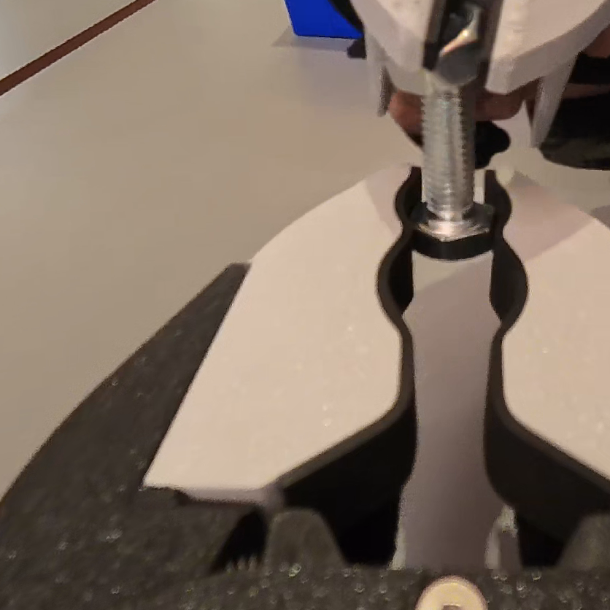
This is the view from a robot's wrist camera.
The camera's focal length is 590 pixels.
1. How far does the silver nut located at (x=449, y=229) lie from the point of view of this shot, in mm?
109 millimeters
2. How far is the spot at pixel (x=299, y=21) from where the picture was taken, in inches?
19.7 inches
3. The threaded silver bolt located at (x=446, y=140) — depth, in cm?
9.8 centimeters
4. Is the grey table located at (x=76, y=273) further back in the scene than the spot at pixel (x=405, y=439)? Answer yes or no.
yes
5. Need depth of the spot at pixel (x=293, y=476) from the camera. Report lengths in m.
0.070 meters
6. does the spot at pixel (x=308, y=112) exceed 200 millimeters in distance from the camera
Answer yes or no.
yes
